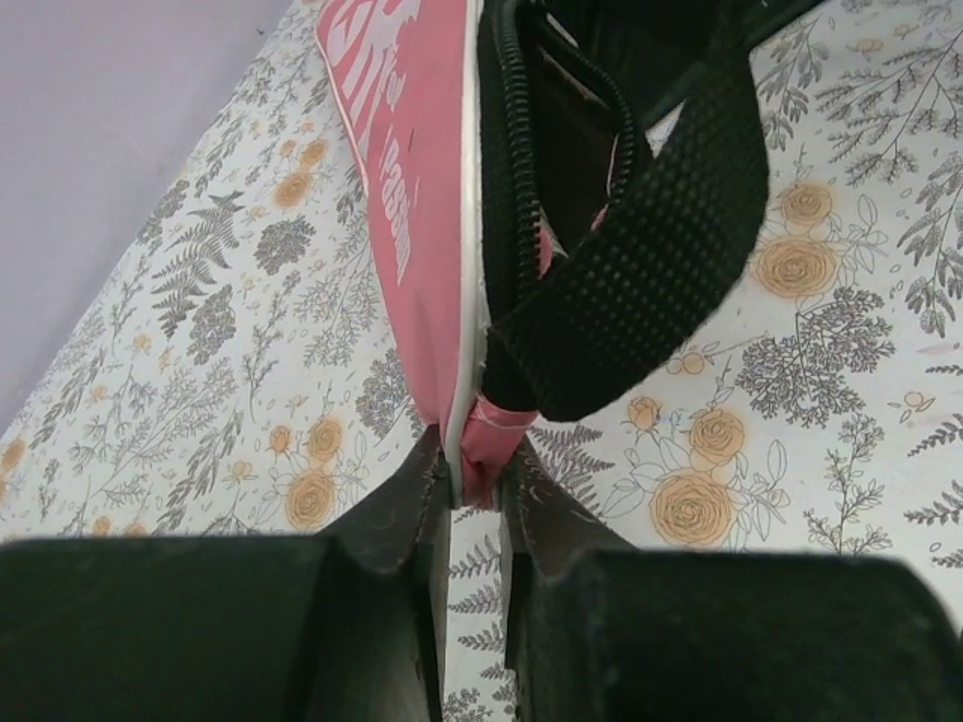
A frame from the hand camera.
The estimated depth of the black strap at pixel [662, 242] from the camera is seventy-five millimetres.
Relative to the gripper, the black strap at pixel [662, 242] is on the right.
